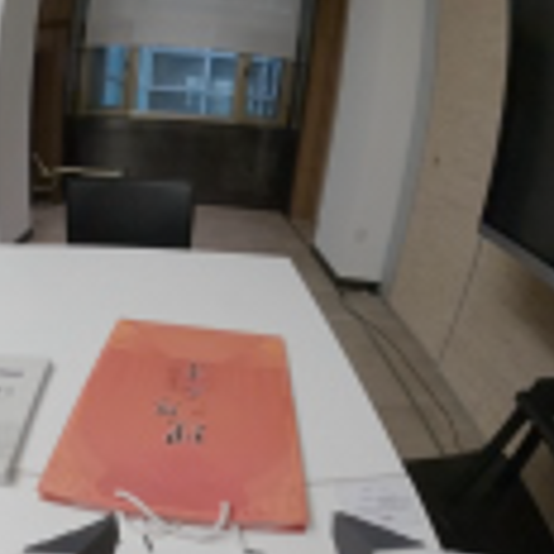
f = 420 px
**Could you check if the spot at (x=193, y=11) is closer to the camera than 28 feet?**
Yes

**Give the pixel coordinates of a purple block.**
Not in view

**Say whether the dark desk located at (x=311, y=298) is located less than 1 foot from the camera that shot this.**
Not found

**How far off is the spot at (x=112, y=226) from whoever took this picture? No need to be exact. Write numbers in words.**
Five feet

